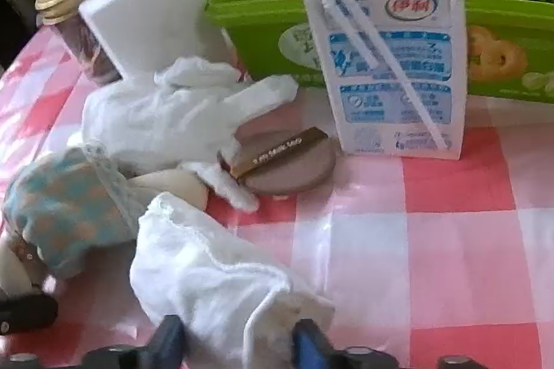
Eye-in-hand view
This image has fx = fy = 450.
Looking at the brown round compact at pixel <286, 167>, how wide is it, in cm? 5.7 cm.
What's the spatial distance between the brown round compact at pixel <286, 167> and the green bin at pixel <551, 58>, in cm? 15.5 cm.
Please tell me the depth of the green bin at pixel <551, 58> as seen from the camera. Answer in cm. 17.7 cm.
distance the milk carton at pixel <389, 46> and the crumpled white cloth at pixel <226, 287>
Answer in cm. 11.7 cm.
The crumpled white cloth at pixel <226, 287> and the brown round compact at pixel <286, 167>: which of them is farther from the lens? The brown round compact.
